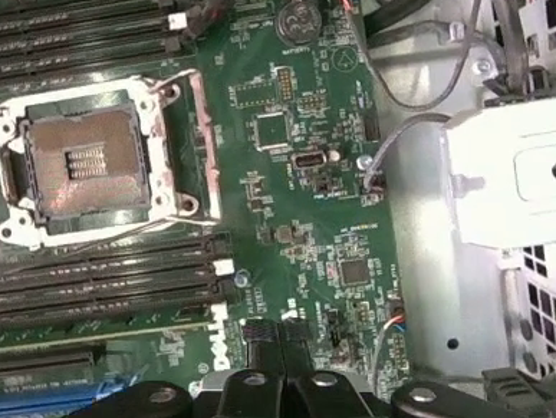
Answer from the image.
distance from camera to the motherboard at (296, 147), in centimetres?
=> 27.5 cm
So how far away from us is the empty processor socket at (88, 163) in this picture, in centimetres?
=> 27.5 cm
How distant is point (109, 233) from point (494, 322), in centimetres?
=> 20.1 cm
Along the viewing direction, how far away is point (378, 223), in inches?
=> 11.0 in
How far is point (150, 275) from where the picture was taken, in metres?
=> 0.279 m
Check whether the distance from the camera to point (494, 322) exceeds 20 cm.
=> Yes
